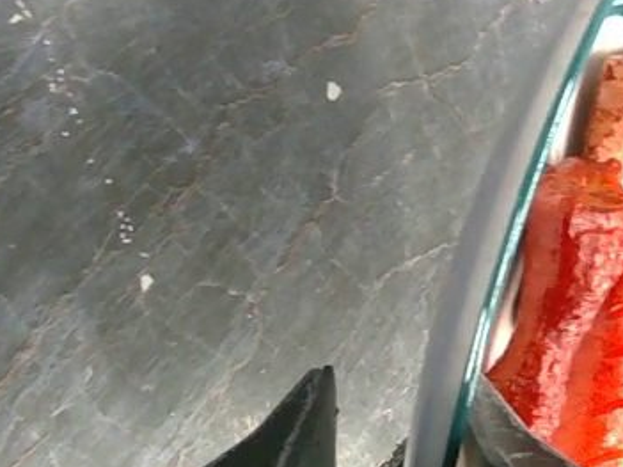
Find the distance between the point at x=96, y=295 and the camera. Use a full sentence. The point at x=96, y=295 has a depth from the camera of 8.3 inches.
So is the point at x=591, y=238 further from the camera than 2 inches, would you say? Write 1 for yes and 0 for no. 1
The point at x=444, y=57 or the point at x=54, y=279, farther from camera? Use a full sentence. Measured from the camera, the farther of the point at x=444, y=57 and the point at x=54, y=279 is the point at x=444, y=57.
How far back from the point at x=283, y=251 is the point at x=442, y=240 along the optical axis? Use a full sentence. Subtracting the depth of the point at x=283, y=251 from that of the point at x=442, y=240 gives 2.9 inches.
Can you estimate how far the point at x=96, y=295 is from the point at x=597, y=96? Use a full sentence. From the point at x=597, y=96 to the point at x=96, y=295 it is 5.3 inches.
